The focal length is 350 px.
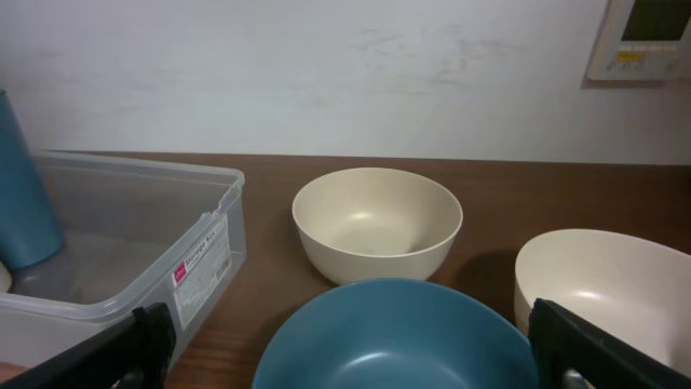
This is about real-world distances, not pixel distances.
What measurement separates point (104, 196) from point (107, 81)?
333 mm

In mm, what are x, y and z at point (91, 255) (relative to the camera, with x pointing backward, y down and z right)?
(-386, 69, -279)

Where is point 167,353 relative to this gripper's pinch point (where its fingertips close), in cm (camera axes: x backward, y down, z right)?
(0.2, 0.8, -4.6)

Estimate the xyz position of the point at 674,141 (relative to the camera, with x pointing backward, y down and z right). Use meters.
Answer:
(-0.590, -0.089, 0.564)

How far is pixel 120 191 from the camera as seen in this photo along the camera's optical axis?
368mm

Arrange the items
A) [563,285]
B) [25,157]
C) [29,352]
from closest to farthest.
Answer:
[29,352], [563,285], [25,157]

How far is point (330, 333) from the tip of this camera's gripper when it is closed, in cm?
16.6

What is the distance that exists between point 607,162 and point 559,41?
24.1 cm

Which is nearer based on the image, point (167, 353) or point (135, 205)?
point (167, 353)

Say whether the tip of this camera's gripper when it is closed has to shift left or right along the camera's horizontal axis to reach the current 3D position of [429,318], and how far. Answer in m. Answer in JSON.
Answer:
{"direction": "right", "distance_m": 0.064}

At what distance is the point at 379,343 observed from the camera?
0.263 m

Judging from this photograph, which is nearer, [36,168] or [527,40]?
[36,168]

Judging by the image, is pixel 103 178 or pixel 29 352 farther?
pixel 103 178

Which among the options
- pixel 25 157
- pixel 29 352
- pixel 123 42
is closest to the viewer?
pixel 29 352

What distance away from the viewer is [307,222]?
0.377 metres

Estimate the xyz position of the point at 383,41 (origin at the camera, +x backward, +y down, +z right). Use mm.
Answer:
(-544, -236, 65)

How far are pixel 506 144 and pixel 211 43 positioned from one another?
0.525m

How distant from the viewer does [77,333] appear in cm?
20.3

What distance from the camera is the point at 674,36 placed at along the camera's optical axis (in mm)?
509

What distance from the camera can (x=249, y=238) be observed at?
42.2 centimetres

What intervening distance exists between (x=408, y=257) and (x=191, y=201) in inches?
8.91

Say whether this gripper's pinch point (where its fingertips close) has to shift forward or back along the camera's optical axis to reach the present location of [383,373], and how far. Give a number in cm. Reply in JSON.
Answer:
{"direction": "forward", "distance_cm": 15.9}

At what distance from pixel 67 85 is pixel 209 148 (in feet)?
0.857

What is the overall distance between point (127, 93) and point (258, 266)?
44.5 cm

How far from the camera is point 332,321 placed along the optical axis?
0.248 metres

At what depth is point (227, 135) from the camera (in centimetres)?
63.4

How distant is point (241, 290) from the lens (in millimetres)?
344
